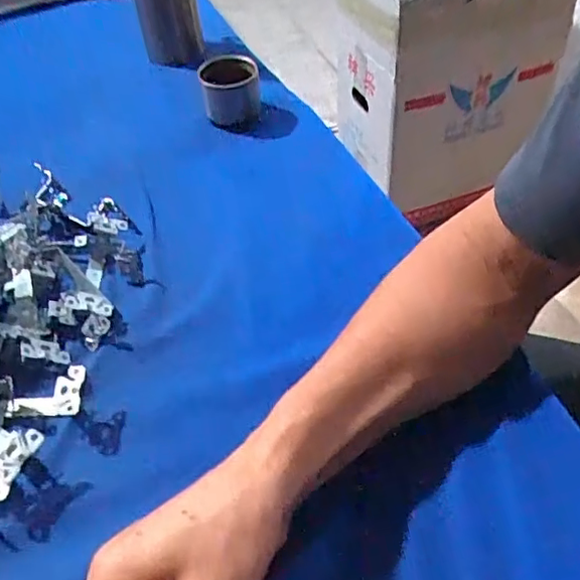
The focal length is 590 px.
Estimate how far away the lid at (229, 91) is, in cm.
64.3
